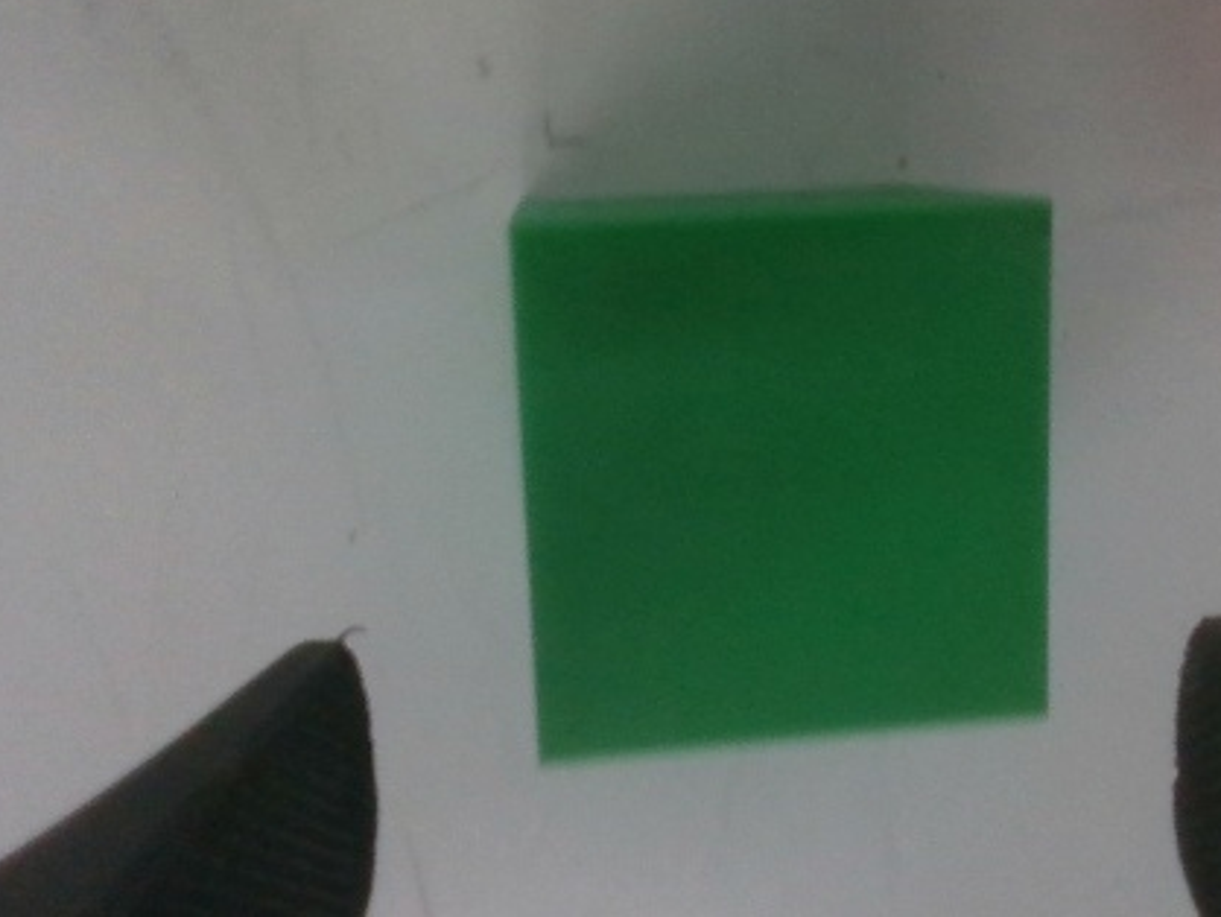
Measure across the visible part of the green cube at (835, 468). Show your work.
Actual span ≈ 5.5 cm
Edge pixels: (522, 481), (1048, 460)
Span in pixels = √((1048 − 522)² + (481 − 460)²) = 526 px
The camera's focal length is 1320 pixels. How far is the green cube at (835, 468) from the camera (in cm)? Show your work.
Depth = focal length × actual span ÷ span in pixels = 1320 × 5.5 ÷ 526 = 13.8 cm
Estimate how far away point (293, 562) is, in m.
0.169
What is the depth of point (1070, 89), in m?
0.175
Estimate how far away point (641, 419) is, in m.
0.129
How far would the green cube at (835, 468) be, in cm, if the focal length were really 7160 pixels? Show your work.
Depth = focal length × actual span ÷ span in pixels = 7160 × 5.5 ÷ 526 = 74.9 cm
